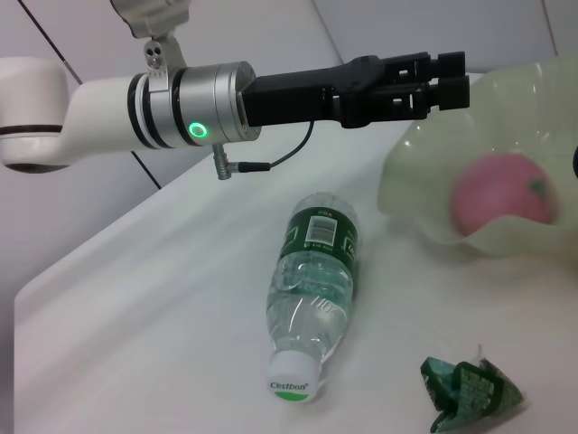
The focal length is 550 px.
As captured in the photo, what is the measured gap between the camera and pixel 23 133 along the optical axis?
419mm

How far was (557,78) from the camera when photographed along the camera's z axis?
1.449 ft

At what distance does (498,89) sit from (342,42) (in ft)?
1.37

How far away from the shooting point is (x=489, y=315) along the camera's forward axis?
0.35m

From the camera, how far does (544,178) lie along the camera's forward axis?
39.2cm

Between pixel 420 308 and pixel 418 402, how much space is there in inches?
2.96

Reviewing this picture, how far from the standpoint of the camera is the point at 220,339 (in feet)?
1.52

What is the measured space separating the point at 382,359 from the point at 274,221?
0.823ft

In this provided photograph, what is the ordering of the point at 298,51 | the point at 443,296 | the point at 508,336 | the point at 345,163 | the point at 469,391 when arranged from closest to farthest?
the point at 469,391 < the point at 508,336 < the point at 443,296 < the point at 345,163 < the point at 298,51

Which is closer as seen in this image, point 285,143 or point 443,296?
point 443,296

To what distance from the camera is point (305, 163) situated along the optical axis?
65.5 cm

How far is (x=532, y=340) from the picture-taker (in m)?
0.32

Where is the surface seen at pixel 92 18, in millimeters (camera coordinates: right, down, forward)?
(-274, -270, 748)

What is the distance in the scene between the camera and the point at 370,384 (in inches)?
13.81

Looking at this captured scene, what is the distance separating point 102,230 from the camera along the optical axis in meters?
0.80

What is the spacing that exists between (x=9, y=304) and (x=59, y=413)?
372 mm

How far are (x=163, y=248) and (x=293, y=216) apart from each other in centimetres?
26.5

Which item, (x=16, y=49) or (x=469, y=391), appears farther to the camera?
(x=16, y=49)

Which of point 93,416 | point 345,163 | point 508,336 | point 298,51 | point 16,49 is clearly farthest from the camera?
point 298,51

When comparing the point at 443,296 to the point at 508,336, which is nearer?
the point at 508,336

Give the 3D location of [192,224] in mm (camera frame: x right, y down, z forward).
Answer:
(-125, 8, 671)

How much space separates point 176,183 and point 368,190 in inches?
14.37

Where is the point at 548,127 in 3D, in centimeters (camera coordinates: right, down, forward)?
(20.7, -7.4, 45.1)
